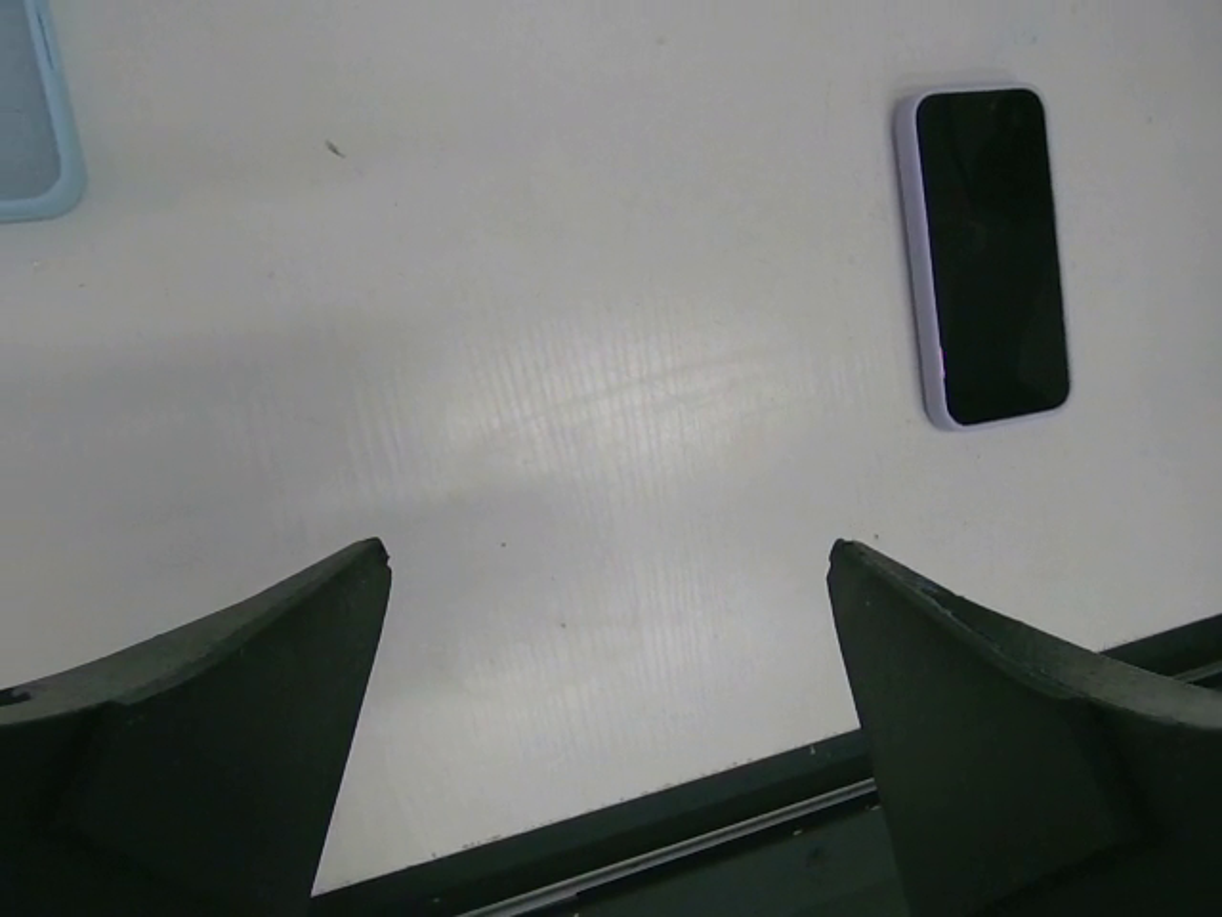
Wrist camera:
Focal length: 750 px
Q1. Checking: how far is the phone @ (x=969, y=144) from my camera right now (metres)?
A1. I'd estimate 0.322 metres.

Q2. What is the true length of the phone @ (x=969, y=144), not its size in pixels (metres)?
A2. 0.146 metres or so.

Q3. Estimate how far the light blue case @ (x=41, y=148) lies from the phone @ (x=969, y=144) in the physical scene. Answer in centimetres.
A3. I'd say 35.0 centimetres.

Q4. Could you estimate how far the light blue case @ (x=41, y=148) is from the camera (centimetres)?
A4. Looks like 23.7 centimetres.

